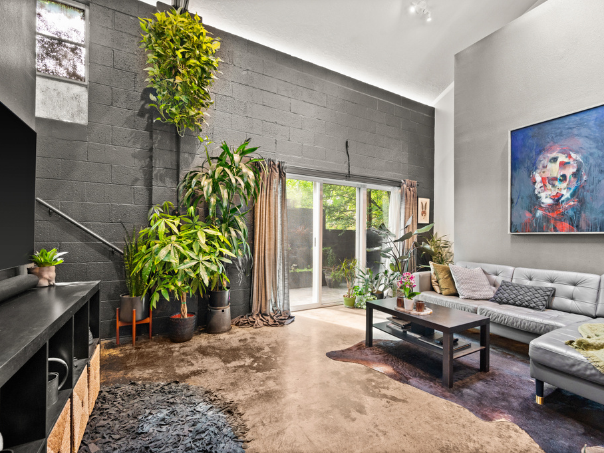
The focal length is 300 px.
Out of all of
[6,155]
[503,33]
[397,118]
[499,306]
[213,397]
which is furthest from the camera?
[397,118]

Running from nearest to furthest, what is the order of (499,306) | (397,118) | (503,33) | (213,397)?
(213,397)
(499,306)
(503,33)
(397,118)

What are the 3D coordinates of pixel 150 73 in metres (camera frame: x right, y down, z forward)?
(-1.44, -1.46, 2.93)

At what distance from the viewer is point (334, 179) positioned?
450cm

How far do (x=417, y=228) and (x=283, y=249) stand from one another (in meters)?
2.49

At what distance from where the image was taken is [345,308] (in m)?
4.47

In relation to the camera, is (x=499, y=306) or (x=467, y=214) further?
(x=467, y=214)

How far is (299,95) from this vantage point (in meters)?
4.13

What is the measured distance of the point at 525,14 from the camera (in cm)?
345

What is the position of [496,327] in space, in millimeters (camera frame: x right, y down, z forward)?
(1845, 958, 2854)

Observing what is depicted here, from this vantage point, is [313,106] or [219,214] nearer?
[219,214]

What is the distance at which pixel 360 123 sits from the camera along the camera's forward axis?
466 cm

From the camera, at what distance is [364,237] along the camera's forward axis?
482cm

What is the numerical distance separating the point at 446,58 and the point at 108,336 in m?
5.53

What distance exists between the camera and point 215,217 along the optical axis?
3.16m

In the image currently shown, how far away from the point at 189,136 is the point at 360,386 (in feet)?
9.73

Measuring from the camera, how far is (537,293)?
9.52 feet

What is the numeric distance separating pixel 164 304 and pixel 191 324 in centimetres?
45

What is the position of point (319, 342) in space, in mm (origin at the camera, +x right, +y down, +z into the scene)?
(178, 1157, 3042)

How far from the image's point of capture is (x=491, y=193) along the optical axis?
381 centimetres

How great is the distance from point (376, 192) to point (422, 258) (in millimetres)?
1337

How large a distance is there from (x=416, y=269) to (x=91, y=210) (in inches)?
175

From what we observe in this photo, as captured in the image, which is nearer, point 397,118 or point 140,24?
point 140,24
